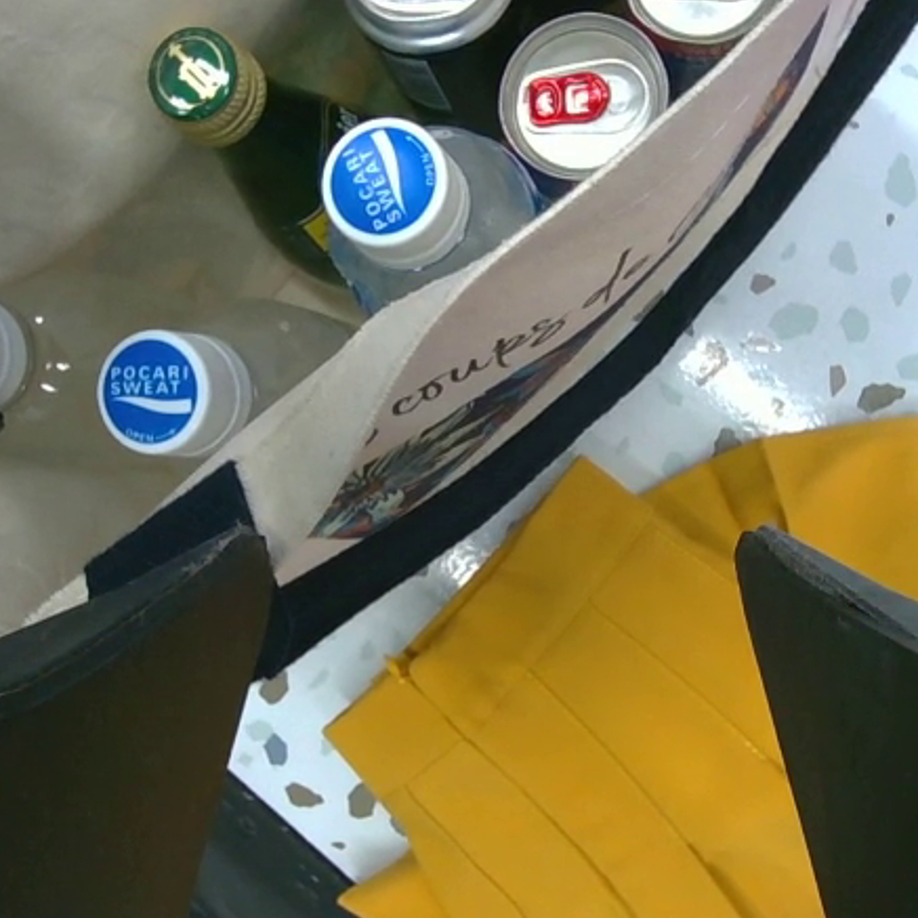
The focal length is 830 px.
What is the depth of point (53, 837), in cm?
7.9
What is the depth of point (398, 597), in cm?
39.7
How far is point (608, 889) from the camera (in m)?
0.33
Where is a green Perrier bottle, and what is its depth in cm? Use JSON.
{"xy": [274, 131], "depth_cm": 23.9}
